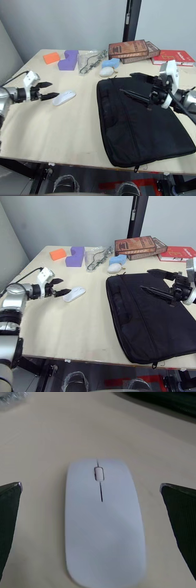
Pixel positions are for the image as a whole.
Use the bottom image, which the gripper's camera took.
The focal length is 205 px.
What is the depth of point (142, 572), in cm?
12.9
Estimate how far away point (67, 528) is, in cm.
15.4
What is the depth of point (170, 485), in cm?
9.4
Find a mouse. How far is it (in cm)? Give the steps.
Position in the image: (104, 521)
Edges: (64, 524), (143, 524)
Span in the image = 143 − 64 = 79 px
True span ≈ 5.8 cm
Depth = focal length × true span ÷ span in the image = 205 × 5.8 ÷ 79 = 15.1 cm
